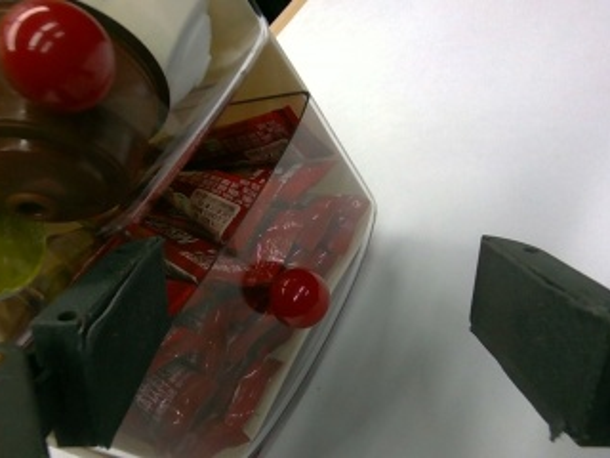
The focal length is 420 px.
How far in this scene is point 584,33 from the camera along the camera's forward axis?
0.682 feet

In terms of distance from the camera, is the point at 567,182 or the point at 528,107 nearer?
the point at 567,182

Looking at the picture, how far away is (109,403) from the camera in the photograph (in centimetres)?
6.8

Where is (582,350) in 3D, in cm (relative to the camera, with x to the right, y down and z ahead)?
(4.3, 1.9, 6.7)

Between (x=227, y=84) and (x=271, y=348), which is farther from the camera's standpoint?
(x=271, y=348)

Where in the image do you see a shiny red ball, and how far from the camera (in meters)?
(56, 50), 0.063 meters

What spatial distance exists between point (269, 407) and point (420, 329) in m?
0.062

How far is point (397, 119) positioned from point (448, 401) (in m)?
0.159

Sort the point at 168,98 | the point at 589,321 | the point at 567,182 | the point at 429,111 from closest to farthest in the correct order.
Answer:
the point at 589,321 < the point at 168,98 < the point at 567,182 < the point at 429,111

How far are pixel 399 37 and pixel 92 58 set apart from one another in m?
0.277

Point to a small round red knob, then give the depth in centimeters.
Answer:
[298,294], 11.5 centimeters

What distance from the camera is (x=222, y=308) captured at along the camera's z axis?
12.4 cm

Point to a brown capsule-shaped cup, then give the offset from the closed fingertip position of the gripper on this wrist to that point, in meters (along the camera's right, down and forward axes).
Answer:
(25, 144), offset (-0.057, -0.024, -0.039)

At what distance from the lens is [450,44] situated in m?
0.259

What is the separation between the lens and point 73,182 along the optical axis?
83 mm

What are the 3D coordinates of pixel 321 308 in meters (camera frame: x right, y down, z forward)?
(0.004, 0.022, 0.117)

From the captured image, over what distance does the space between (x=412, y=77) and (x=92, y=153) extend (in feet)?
0.732

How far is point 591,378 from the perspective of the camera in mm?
65

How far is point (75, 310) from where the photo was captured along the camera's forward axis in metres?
0.064

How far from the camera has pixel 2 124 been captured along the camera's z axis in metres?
0.073
